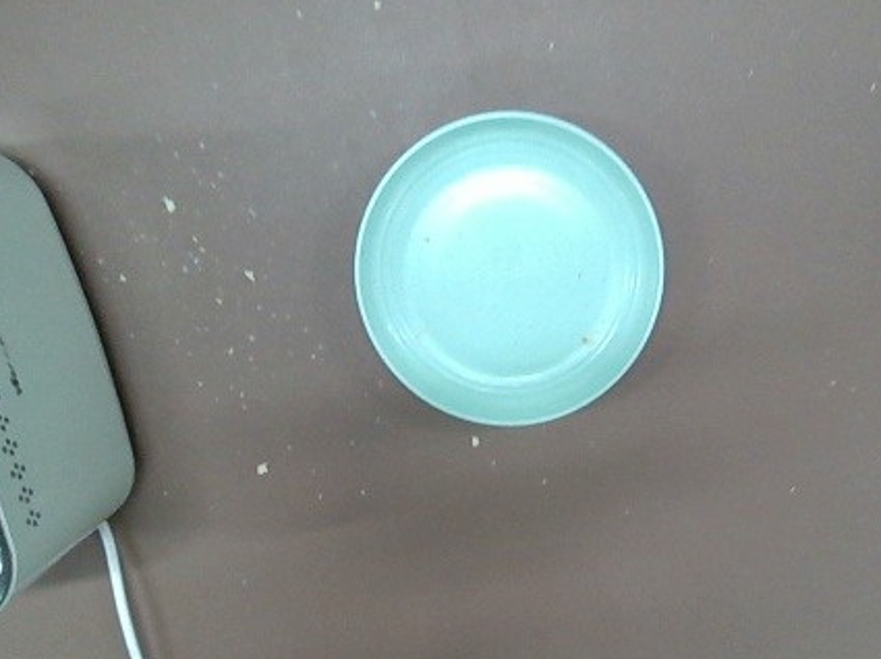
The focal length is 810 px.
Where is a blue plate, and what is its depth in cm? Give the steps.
Position in the image: (508, 264)
Edges: (508, 112), (508, 423)
Size in pixels = 423 − 112 = 311 px
True size ≈ 19.9 cm
Distance = focal length × true size ÷ size in pixels = 810 × 19.9 ÷ 311 = 51.8 cm
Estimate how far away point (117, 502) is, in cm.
52.9
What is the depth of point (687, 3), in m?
0.498
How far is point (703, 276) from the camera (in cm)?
54.7
